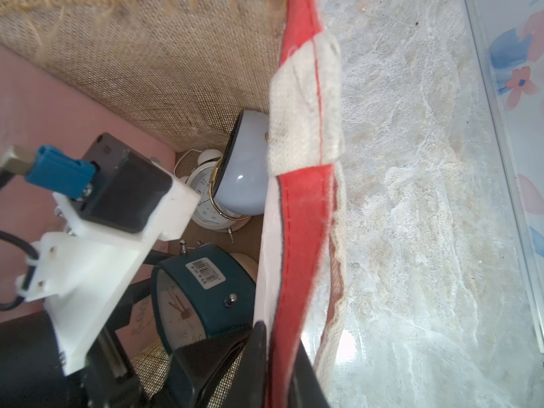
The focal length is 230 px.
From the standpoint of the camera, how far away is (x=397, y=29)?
1.094 feet

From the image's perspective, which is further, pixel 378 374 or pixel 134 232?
pixel 378 374

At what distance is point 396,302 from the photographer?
293 millimetres

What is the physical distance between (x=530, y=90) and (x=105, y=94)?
0.487 meters

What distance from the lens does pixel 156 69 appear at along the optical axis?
0.171 meters

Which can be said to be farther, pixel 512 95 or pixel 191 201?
pixel 512 95

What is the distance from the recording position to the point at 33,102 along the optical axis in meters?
0.158

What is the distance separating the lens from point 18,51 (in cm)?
14.4

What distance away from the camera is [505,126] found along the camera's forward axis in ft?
1.040

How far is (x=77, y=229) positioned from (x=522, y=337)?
0.456m

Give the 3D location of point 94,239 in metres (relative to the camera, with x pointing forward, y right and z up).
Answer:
(0.104, -0.078, -0.015)

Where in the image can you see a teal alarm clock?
(207, 293)

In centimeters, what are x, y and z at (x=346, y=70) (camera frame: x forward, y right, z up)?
(33.4, 11.1, 18.5)

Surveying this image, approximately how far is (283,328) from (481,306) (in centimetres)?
34.7

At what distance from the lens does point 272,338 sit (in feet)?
0.249

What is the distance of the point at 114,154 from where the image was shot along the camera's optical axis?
0.100 meters

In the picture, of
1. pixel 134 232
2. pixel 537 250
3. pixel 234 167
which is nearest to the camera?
pixel 134 232

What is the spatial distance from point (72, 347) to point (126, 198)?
0.234 ft
